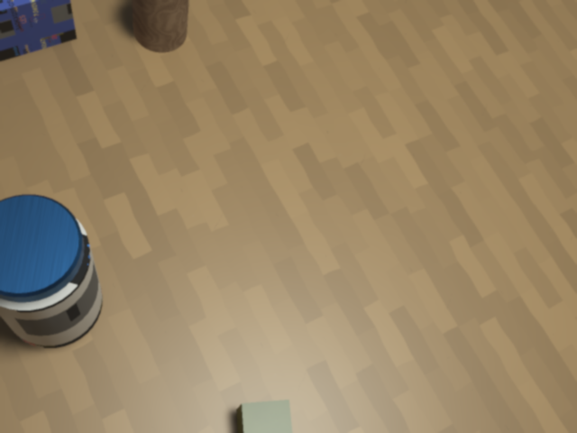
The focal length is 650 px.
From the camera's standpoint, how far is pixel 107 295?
523 mm

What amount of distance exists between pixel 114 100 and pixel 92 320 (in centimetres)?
21.0

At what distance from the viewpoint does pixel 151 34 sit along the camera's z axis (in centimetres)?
59.9

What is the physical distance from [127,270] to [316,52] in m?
0.290

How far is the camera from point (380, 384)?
53.5cm

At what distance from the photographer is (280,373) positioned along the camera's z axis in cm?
52.4

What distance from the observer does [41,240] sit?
393 mm

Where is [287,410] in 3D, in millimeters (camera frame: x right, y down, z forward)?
(-1, 142, 478)

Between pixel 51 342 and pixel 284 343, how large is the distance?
0.587 ft

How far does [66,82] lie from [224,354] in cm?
28.4

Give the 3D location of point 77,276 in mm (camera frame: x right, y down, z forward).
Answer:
(-131, 37, 406)

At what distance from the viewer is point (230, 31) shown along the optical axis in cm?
64.7

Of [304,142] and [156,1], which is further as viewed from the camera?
[304,142]

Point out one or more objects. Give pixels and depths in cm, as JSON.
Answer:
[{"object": "jar", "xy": [46, 272], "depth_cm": 38.6}]

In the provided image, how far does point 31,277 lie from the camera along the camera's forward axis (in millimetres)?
383

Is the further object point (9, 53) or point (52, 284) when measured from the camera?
point (9, 53)

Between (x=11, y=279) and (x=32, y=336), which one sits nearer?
(x=11, y=279)

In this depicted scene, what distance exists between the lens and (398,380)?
539 millimetres
